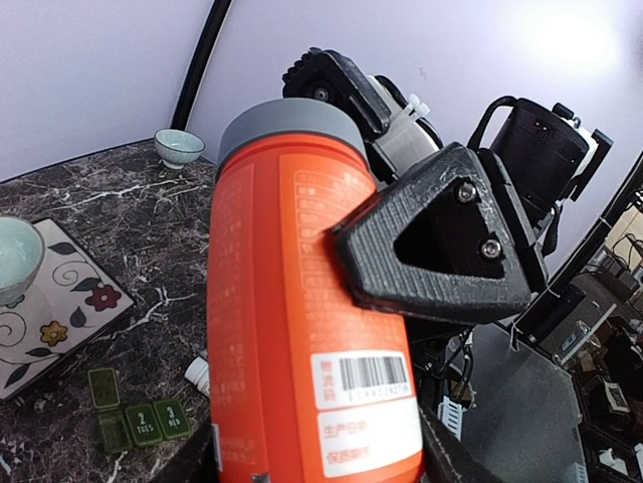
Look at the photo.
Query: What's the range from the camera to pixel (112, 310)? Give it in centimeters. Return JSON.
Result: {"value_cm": 35.0}
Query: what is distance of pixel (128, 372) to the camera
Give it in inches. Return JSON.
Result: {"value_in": 12.4}
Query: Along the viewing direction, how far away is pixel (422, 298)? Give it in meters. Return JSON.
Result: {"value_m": 0.080}
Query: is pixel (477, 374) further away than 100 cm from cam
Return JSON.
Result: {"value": false}
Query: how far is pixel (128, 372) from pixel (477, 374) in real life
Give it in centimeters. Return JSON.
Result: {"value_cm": 56.6}
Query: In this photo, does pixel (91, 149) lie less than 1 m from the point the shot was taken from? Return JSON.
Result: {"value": true}
